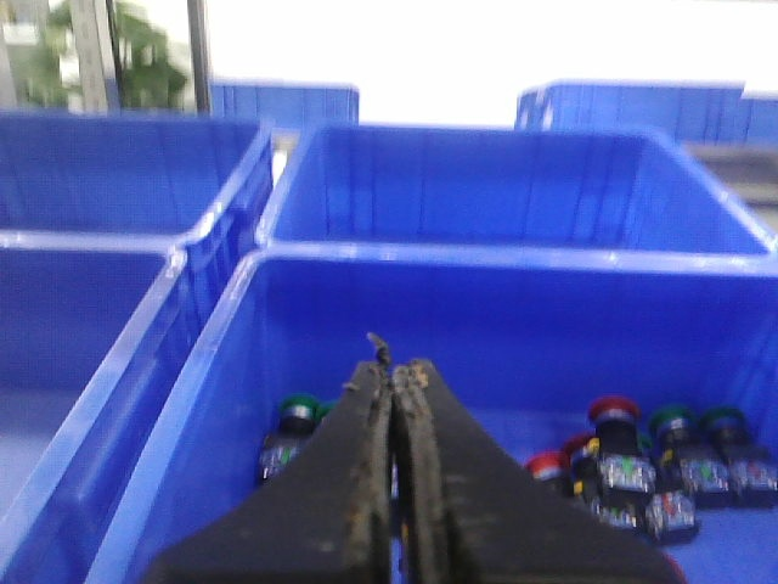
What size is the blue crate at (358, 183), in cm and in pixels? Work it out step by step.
Actual size ≈ 43.4 cm
Edges: (277, 185), (733, 193)
Size in pixels = √((733 − 277)² + (193 − 185)²) = 456 px
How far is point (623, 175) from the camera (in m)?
0.75
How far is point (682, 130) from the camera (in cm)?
145.0
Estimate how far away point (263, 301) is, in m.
0.45
